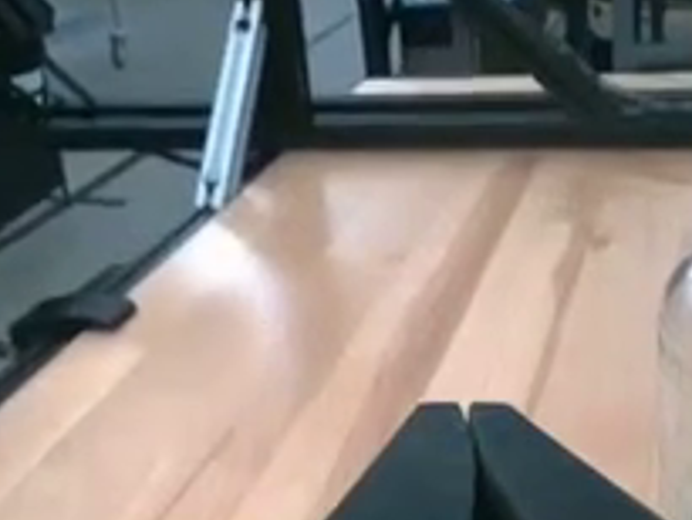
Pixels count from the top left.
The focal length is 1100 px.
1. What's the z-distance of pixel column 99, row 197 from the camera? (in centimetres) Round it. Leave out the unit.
325
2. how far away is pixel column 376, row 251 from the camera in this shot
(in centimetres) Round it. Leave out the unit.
58
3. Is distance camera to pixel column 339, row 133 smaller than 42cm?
No.
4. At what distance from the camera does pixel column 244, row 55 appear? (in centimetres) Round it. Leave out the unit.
71
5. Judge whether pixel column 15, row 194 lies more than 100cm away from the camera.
Yes.
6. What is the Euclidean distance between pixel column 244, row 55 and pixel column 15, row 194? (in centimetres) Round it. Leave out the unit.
251
